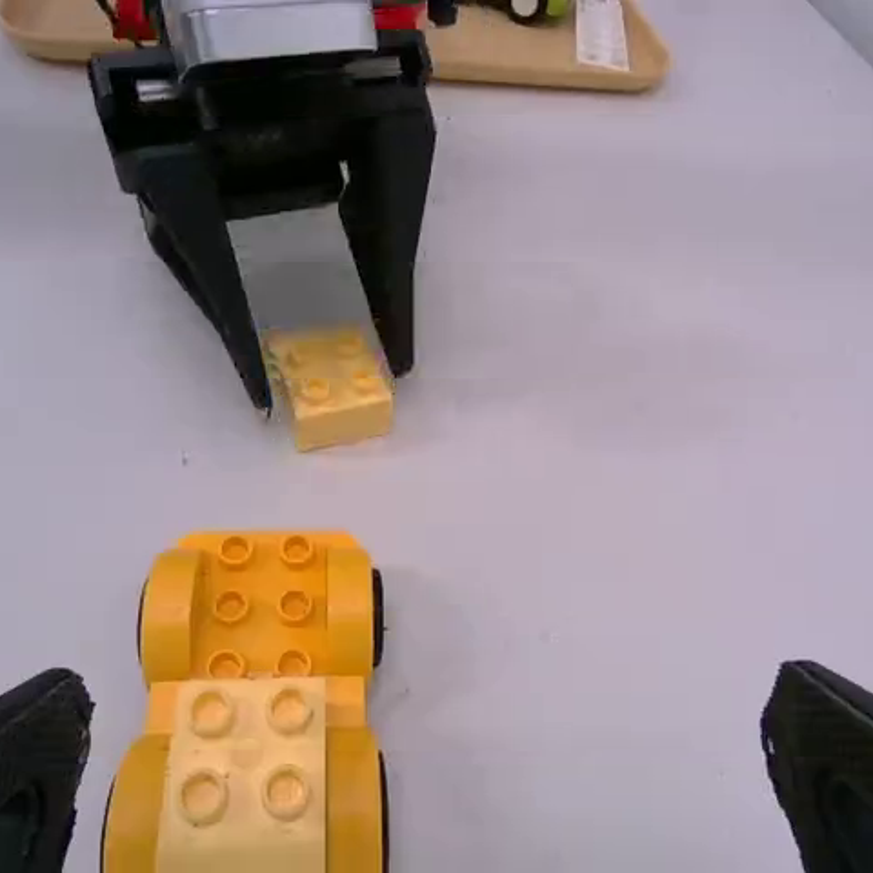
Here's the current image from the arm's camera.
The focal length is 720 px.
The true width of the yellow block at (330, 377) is 3 cm.
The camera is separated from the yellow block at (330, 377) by 23 cm.
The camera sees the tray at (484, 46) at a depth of 43 cm.
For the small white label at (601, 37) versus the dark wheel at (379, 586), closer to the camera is the dark wheel.
